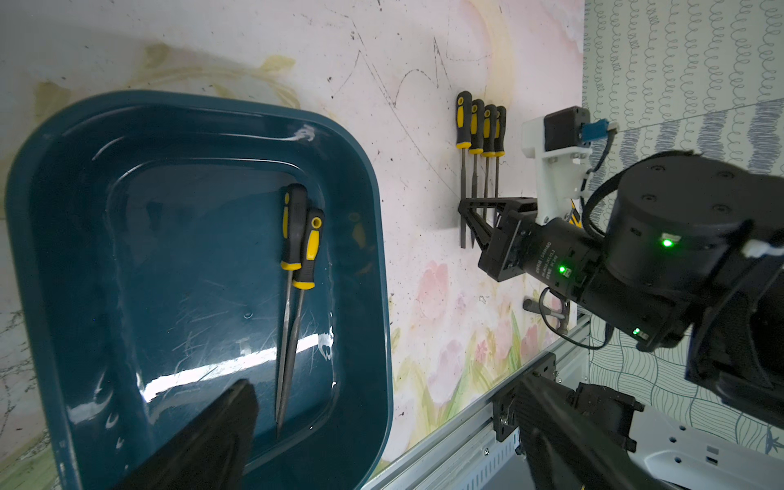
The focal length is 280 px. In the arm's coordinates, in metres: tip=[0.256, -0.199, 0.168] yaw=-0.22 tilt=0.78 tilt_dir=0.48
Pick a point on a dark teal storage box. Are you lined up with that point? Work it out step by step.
Dark teal storage box: pixel (170, 255)
Going straight down, the gripper lands at: (270, 308)
Gap right in the image ≈ -0.062 m
Gap up in the image ≈ 0.042 m
Image right, in the arm's axes = (cos(yaw), sin(yaw)) = (cos(-0.22), sin(-0.22)) = (0.976, -0.218)
Image up, in the arm's axes = (-sin(yaw), cos(yaw)) = (0.218, 0.976)
Move = gap right × image right + gap up × image up = -0.062 × (0.976, -0.218) + 0.042 × (0.218, 0.976) = (-0.051, 0.055) m
Goal = tip + move = (0.256, -0.199) + (-0.051, 0.055) = (0.205, -0.144) m
Length of the move = √((-0.051)² + 0.055²) = 0.075 m
Lined up (within 0.02 m)? 0.075 ≥ 0.02, so no
